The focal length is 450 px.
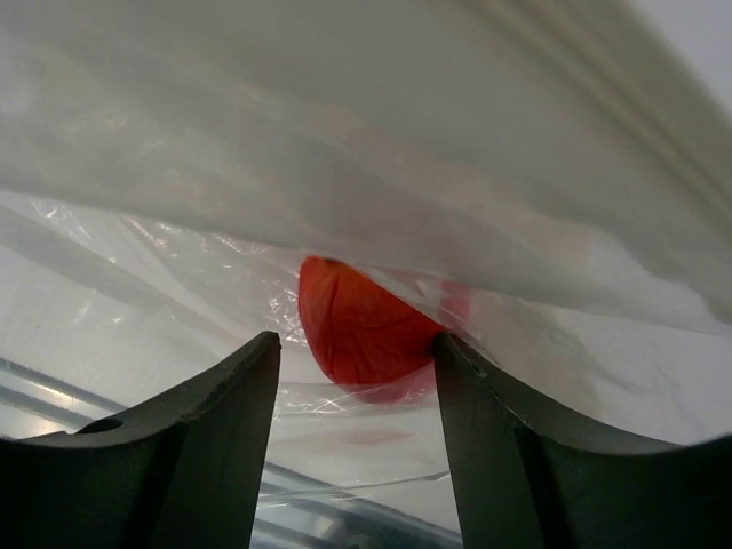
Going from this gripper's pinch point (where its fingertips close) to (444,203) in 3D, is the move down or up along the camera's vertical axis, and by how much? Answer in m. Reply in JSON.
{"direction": "up", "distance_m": 0.052}

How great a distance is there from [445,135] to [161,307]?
0.143 metres

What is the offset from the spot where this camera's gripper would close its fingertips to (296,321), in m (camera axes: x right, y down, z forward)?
(-0.029, 0.000, 0.061)

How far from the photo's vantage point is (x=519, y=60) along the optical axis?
0.167 meters

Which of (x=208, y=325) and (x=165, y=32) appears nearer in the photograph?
(x=165, y=32)

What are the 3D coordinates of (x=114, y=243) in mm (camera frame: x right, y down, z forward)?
(-104, -15, 185)

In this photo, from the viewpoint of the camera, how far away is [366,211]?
7.31 inches

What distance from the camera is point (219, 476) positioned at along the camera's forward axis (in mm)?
87

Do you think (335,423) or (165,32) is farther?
(335,423)

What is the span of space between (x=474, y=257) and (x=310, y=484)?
166 millimetres

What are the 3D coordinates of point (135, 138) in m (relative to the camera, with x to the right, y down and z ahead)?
(-0.086, -0.052, 0.166)

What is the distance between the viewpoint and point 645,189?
7.72 inches

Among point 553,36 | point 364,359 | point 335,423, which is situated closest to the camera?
point 364,359

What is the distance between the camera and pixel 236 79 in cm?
16.0

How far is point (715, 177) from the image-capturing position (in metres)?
0.197

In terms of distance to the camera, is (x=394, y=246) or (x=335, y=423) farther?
(x=335, y=423)

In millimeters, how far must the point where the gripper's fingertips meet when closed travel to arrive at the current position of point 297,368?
84

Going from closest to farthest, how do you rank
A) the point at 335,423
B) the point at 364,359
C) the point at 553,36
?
the point at 364,359
the point at 553,36
the point at 335,423

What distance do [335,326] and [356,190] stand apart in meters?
0.066

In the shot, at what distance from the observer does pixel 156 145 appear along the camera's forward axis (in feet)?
0.551

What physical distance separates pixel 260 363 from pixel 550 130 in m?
0.145

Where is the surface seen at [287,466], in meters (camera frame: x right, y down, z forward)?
(-0.045, 0.108, 0.256)

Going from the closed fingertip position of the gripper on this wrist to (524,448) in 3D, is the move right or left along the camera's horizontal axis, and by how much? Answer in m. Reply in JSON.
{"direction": "right", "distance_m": 0.028}

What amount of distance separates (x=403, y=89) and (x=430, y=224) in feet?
0.181

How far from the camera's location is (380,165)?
180 millimetres

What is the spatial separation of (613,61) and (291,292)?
16.0cm

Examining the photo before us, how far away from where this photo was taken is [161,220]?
0.596 ft
